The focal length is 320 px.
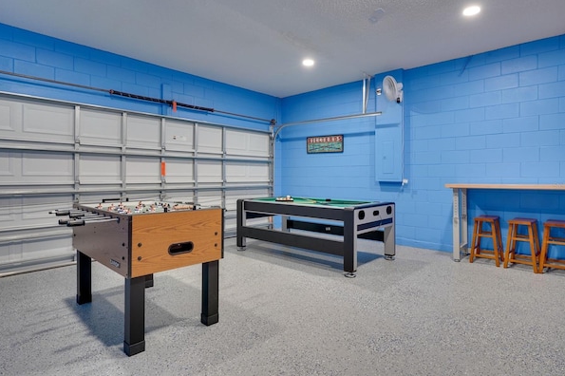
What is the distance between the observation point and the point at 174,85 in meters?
5.18

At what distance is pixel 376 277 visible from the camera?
3.50m

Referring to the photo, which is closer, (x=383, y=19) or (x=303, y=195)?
(x=383, y=19)

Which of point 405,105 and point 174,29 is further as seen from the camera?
point 405,105

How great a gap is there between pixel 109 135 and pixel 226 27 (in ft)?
7.23

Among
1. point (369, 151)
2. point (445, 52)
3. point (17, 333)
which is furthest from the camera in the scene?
point (369, 151)

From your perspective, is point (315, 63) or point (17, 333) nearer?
point (17, 333)

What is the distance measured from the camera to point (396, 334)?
2.23m

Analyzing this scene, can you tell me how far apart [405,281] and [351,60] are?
3.27 m

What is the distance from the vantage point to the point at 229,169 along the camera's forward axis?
236 inches

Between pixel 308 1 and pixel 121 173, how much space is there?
10.9 ft

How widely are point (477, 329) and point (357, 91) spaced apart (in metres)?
4.44

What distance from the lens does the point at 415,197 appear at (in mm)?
5088

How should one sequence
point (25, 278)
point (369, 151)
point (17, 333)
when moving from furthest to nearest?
point (369, 151) > point (25, 278) > point (17, 333)

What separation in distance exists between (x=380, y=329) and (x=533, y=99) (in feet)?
12.2

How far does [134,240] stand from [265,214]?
2767mm

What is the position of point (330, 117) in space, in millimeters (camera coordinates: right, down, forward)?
(940, -1375, 6174)

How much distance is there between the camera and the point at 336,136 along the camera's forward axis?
6111mm

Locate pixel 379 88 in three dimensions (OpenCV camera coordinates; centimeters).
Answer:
(164, -168, 537)

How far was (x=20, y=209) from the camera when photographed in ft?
12.4

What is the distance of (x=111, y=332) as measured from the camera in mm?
2271

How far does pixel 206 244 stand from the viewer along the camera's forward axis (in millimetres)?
2327

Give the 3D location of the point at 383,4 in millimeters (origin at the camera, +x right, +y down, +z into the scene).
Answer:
(1026, -1874, 3230)
